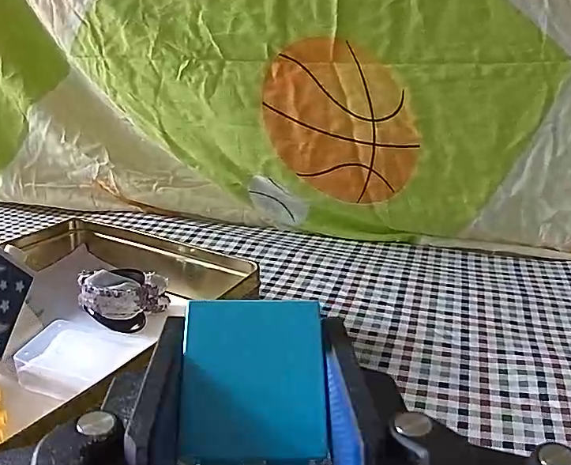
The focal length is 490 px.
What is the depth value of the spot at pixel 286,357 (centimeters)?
10.5
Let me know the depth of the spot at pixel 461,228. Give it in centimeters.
46.9
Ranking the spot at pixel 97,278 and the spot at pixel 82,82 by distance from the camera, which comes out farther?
spot at pixel 82,82
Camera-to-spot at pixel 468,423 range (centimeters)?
25.2
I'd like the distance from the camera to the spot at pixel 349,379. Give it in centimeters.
9.4
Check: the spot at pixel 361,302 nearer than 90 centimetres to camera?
Yes
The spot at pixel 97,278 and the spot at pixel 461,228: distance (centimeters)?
34.5
